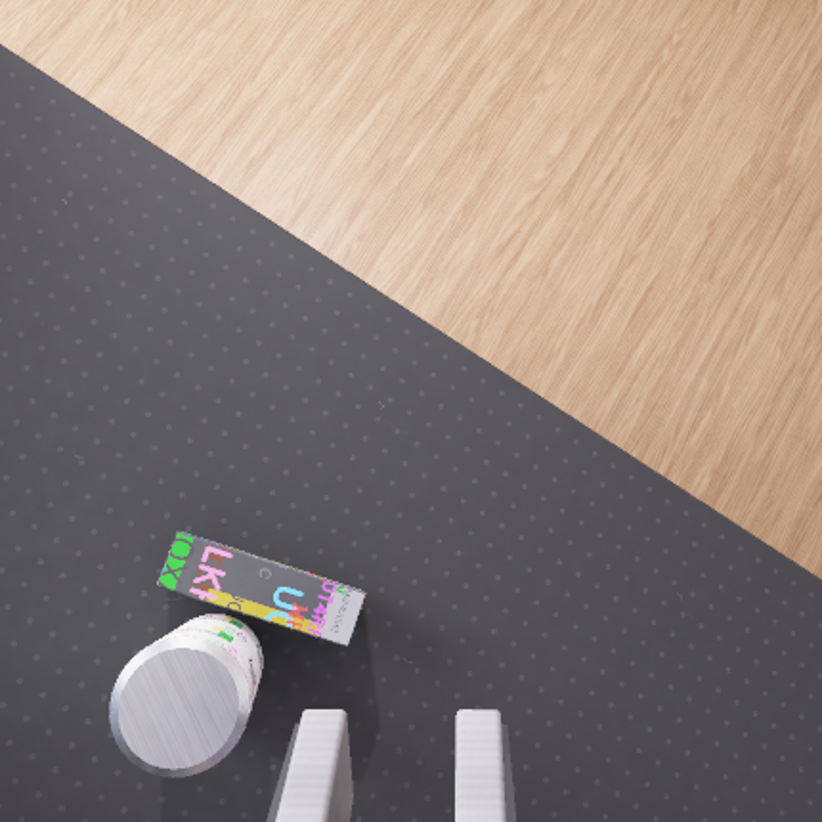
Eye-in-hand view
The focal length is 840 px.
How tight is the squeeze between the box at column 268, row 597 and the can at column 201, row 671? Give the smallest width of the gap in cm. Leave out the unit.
0.6
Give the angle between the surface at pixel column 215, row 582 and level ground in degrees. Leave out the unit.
0
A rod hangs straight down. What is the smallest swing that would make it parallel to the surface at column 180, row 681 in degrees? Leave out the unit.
90
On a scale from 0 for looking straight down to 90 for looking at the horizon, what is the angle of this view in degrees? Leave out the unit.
12
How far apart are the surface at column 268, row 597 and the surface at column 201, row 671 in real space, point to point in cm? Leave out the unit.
9.9
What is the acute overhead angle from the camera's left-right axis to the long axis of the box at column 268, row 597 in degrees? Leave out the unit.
19
